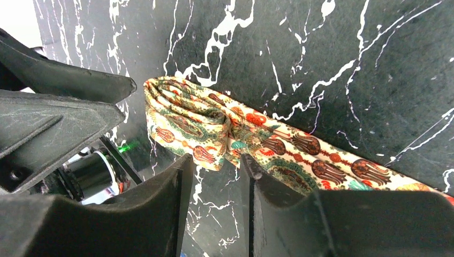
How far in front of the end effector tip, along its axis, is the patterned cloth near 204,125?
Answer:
About 2.0 centimetres.
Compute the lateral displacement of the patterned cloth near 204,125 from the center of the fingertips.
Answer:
From here, 0.7 centimetres to the left.
